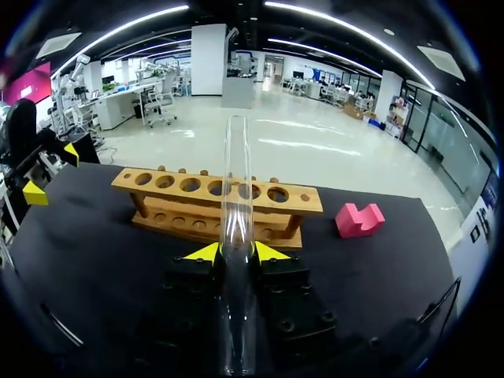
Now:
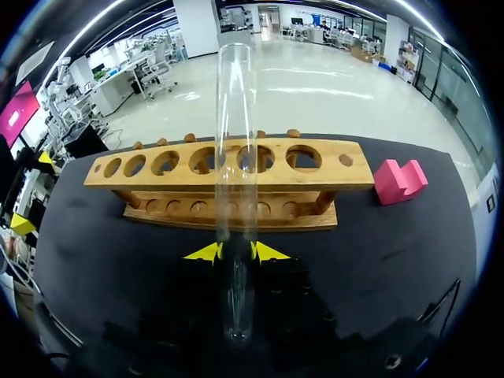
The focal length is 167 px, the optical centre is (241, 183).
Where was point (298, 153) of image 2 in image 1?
[275, 192]
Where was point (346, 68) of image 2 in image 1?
[336, 125]
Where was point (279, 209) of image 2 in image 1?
[258, 233]
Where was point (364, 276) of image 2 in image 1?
[325, 288]
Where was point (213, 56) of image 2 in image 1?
[215, 98]
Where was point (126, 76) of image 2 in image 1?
[131, 97]
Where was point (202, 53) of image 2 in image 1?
[205, 93]
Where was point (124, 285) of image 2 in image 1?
[121, 278]
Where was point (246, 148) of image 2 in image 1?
[244, 185]
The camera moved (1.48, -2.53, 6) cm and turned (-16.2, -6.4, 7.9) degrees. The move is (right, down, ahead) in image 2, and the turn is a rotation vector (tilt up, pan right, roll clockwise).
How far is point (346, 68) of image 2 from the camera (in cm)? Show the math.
In image 1: (336, 125)
Lens distortion: too large to triangulate
Depth by eye ~ 251.4 cm
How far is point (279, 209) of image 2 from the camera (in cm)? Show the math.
In image 1: (258, 233)
Lens distortion: small
Without the rotation = (258, 233) rotated by (16.2, 6.4, -7.9) degrees = (280, 181)
Parallax in y = 181 - 209 = -28 px
Pixels from centre = 181 - 183 = -2 px
Depth = (focal length * move down - pixels from centre * move ahead) / parallax = (167 * (-2.53) - (-2) * 6) / (-28) = (-422.51 - (-12)) / (-28) = -410.51 / (-28) = 14.7 cm
